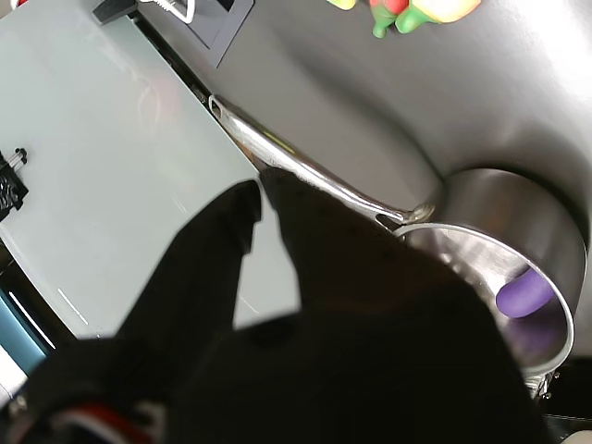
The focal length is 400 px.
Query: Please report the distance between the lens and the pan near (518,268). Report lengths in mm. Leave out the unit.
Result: 367
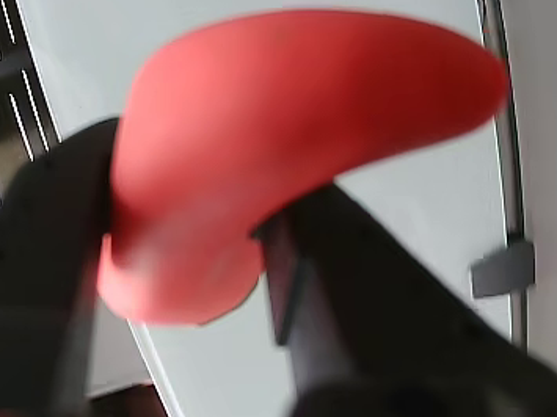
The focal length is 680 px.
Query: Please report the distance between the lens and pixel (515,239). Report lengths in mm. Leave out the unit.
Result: 633
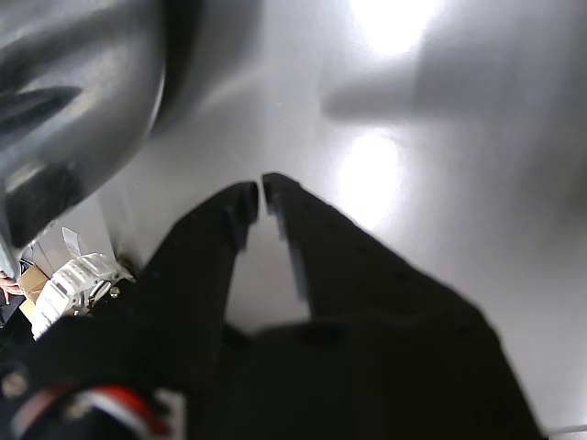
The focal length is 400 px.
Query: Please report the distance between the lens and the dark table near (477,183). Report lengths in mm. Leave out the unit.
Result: 121
